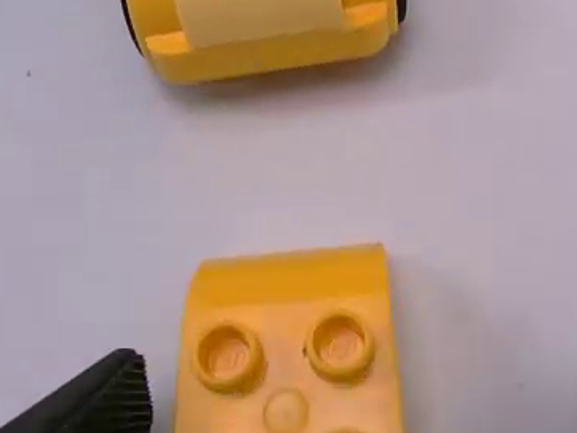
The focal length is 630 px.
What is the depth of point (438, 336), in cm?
11.1
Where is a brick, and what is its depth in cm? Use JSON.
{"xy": [286, 400], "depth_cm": 8.4}
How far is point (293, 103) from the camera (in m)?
0.143
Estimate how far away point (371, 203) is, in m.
0.127
